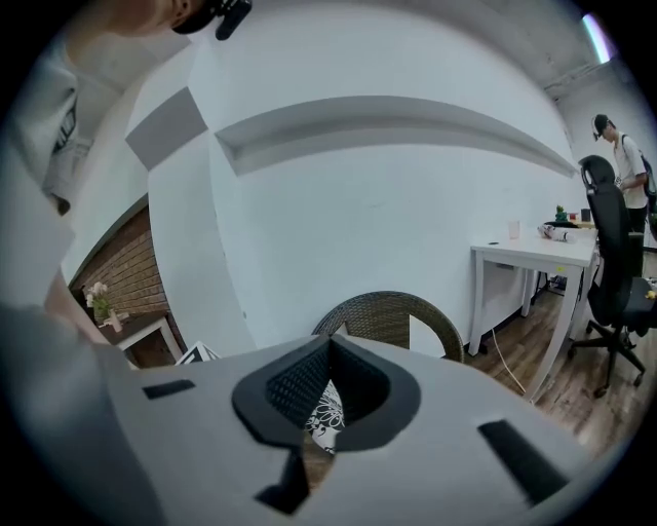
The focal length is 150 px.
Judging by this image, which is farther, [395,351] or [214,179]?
[214,179]

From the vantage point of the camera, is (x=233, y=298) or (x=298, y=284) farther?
(x=298, y=284)

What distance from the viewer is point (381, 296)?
0.658m

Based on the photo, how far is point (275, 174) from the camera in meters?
0.639

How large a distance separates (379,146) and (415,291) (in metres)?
0.736

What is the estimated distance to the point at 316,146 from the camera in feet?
2.058

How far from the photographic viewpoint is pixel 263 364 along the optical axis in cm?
6.6

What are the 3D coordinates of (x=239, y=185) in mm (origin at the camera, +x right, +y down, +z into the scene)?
(-431, -354, 639)

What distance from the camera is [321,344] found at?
92mm

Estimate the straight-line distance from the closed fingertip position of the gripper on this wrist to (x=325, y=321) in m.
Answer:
0.574

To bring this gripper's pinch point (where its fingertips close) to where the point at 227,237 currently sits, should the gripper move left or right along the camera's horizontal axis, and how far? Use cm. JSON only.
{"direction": "left", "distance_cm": 37.8}

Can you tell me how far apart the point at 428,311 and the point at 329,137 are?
874 mm

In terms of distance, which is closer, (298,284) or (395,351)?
(395,351)

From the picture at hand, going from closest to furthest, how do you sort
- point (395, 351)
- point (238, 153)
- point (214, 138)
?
point (395, 351) → point (214, 138) → point (238, 153)

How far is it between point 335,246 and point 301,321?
0.396 meters

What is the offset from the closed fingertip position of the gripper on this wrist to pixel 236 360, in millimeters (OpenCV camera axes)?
(-42, 0, -40)

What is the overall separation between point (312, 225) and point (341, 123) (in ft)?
1.742

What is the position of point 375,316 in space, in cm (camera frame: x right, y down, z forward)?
(20.0, 25.5, 65.0)

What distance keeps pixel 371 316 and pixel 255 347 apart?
50.3 centimetres

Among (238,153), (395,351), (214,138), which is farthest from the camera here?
(238,153)

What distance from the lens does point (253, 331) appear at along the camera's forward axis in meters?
0.541

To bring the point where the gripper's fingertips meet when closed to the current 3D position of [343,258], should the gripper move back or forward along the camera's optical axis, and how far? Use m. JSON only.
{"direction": "forward", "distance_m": 0.584}

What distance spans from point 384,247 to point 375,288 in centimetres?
19.7

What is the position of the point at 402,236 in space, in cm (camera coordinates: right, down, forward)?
(34.2, -10.7, 68.5)

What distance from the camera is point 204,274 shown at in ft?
1.615

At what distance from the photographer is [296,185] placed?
64.9 centimetres

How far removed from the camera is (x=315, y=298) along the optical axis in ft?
2.324
